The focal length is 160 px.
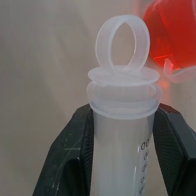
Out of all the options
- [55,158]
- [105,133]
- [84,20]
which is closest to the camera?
[55,158]

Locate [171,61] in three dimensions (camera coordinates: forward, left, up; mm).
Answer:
(159, -74, 37)

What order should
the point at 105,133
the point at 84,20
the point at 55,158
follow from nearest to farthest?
1. the point at 55,158
2. the point at 105,133
3. the point at 84,20

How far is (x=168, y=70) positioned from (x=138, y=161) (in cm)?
11.5

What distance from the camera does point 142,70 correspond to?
0.290ft

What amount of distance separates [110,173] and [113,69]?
0.063 meters

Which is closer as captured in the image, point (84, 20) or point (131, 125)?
point (131, 125)

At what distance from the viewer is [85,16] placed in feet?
0.420

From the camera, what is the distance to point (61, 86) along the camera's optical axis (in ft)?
0.379

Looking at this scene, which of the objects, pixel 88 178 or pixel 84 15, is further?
pixel 84 15

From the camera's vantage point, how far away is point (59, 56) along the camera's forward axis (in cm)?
11.8

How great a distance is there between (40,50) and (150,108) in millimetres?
83

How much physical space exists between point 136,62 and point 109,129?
0.138 ft

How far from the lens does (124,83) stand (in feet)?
0.252

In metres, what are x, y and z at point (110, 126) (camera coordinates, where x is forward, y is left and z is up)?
(0.083, -0.007, -0.015)

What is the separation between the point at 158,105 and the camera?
7.7 cm

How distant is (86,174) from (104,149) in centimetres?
3.1

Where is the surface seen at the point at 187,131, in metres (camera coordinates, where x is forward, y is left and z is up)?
(0.063, -0.036, -0.014)

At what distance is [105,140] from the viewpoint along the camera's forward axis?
0.297ft

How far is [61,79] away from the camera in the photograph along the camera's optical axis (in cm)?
11.7

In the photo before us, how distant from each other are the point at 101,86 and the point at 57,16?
72 millimetres

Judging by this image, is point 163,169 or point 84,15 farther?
point 84,15

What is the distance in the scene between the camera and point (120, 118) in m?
0.079
